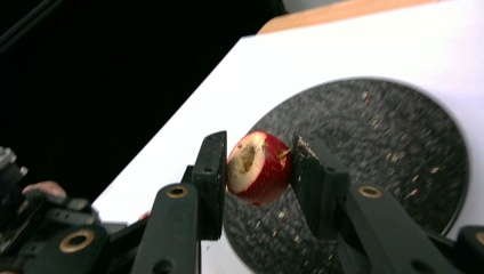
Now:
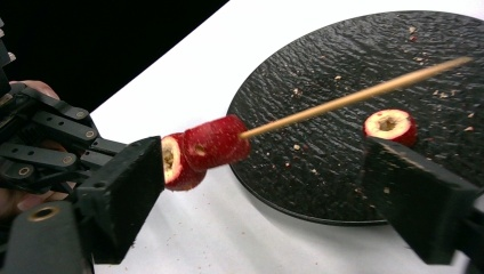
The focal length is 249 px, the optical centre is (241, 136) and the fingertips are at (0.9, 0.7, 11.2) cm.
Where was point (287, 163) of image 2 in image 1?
[274, 232]
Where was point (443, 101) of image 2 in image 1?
[394, 164]
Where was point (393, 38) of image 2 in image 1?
[352, 101]
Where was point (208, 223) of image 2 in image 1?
out of view
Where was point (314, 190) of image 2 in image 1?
[297, 258]
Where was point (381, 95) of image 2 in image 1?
[349, 157]
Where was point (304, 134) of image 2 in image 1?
[288, 200]
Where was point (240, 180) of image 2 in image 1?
[238, 253]
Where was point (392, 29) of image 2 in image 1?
[350, 93]
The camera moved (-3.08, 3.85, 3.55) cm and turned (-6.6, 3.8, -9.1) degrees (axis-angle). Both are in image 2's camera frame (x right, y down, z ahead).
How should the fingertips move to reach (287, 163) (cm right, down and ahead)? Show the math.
Match in image 1: (274, 232)
Lens distortion: small
With the camera's turn undone = (274, 232) rotated by (6.6, -3.8, 9.1) degrees = (244, 203)
Parallax in x = 244 − 287 = -43 px
Pixels from centre = 244 − 241 = 3 px
Depth = (focal length × move right − pixels from centre × move ahead) ÷ parallax = (249 × (-3.08) − 3 × 3.55) ÷ (-43) = (-766.92 − 10.65) ÷ (-43) = -777.57 ÷ (-43) = 18.1 cm
Right of the camera = (x − centre x) × depth ÷ focal length = (287 − 241) × 18.1 ÷ 249 = 3.3 cm
Down from the camera = (y − centre y) × depth ÷ focal length = (163 − 136) × 18.1 ÷ 249 = 2.0 cm
Offset = (right, down, depth) − fingertips = (3.3, 2.0, 18.1) − (0.9, 0.7, 11.2) = (2.4, 1.3, 6.9) cm
Between the fingers? no
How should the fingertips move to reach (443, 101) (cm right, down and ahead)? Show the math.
Match in image 1: (394, 164)
Lens distortion: small
With the camera's turn undone = (394, 164) rotated by (6.6, -3.8, 9.1) degrees = (367, 156)
Parallax in x = 367 − 443 = -76 px
Pixels from centre = 367 − 241 = 126 px
Depth = (focal length × move right − pixels from centre × move ahead) ÷ parallax = (249 × (-3.08) − 126 × 3.55) ÷ (-76) = (-766.92 − 447.3) ÷ (-76) = -1214.22 ÷ (-76) = 16.0 cm
Right of the camera = (x − centre x) × depth ÷ focal length = (443 − 241) × 16.0 ÷ 249 = 13.0 cm
Down from the camera = (y − centre y) × depth ÷ focal length = (101 − 136) × 16.0 ÷ 249 = -2.2 cm
Offset = (right, down, depth) − fingertips = (13.0, -2.2, 16.0) − (0.9, 0.7, 11.2) = (12.1, -2.9, 4.8) cm
Between the fingers? no
